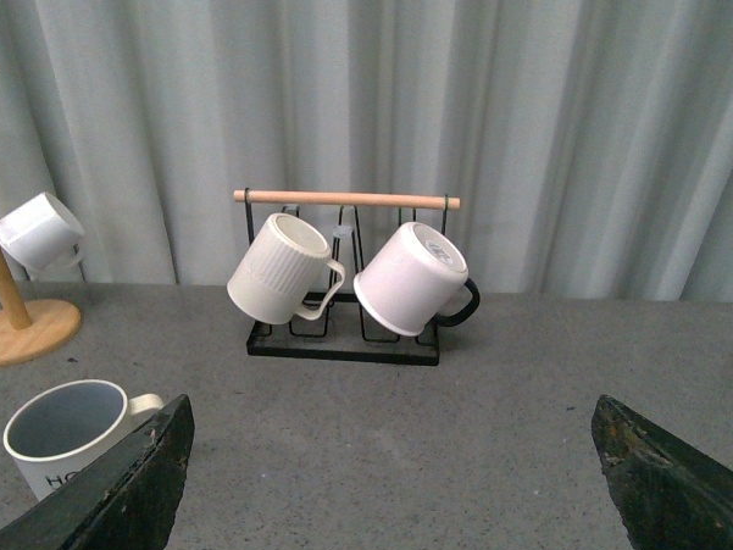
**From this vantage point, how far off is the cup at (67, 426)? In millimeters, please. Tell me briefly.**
In camera coordinates, the cup at (67, 426) has a depth of 389 millimeters.

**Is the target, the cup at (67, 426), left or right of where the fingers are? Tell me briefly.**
Measured against the claw, the cup at (67, 426) lies left.

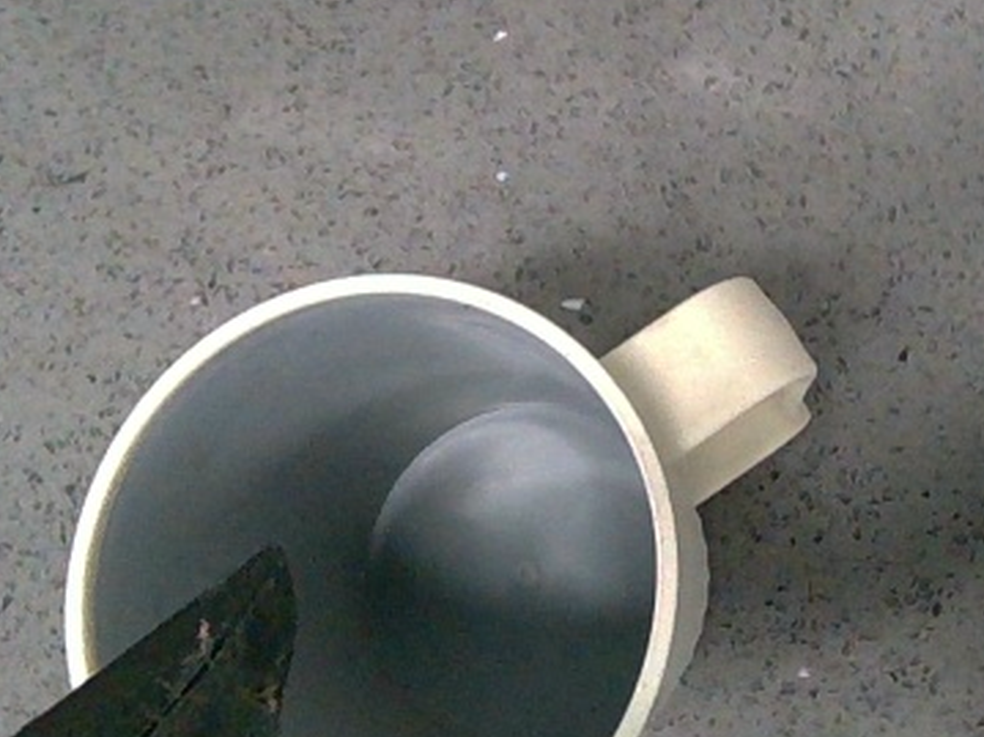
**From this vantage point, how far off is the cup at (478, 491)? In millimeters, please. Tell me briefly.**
In camera coordinates, the cup at (478, 491) has a depth of 238 millimeters.

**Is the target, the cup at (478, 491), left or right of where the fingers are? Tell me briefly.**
Measured against the claw, the cup at (478, 491) lies left.

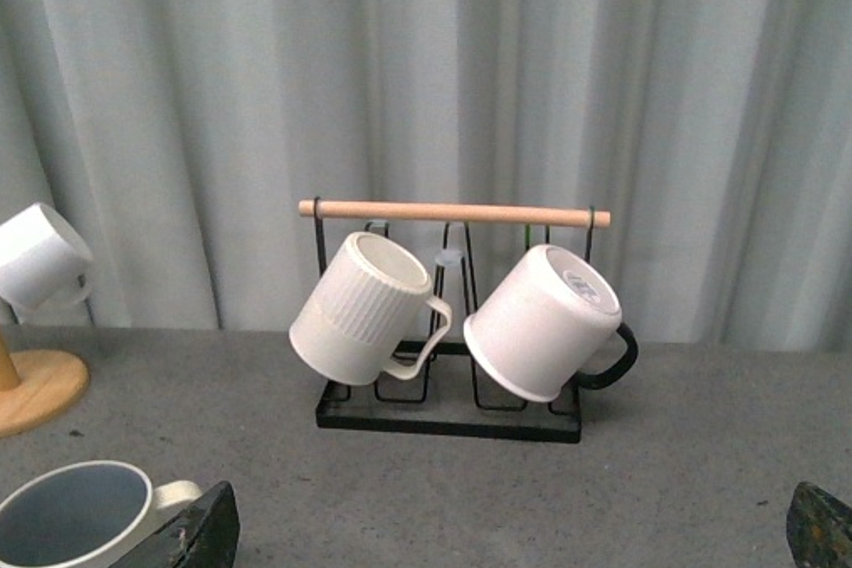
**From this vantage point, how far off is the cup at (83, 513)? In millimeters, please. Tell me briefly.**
In camera coordinates, the cup at (83, 513) has a depth of 396 millimeters.

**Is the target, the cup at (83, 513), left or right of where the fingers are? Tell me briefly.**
Measured against the claw, the cup at (83, 513) lies left.

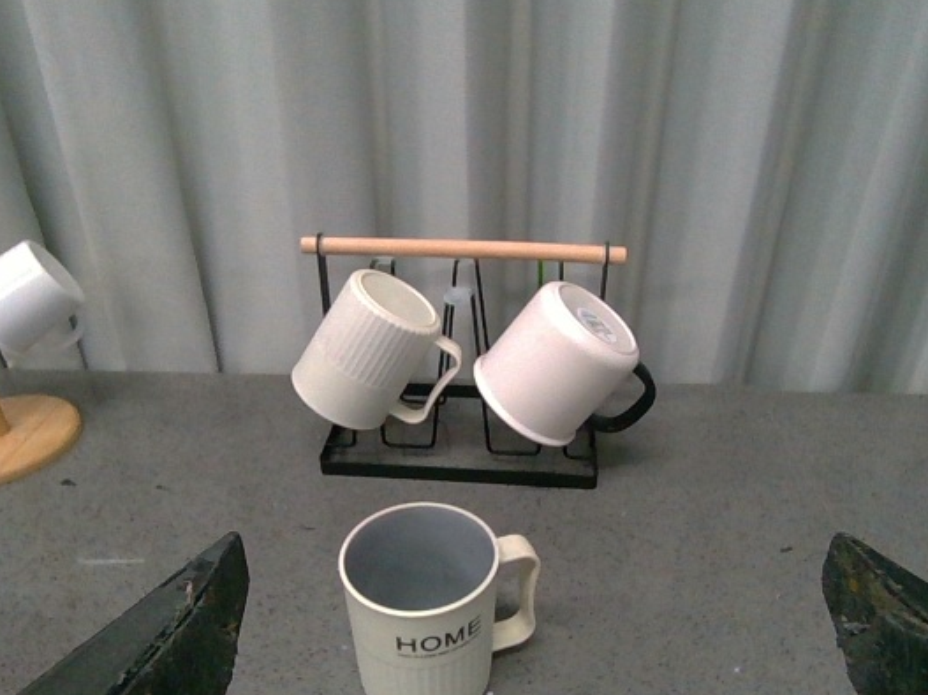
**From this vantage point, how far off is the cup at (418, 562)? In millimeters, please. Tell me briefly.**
In camera coordinates, the cup at (418, 562) has a depth of 421 millimeters.

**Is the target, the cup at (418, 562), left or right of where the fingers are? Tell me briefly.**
Measured against the claw, the cup at (418, 562) lies left.

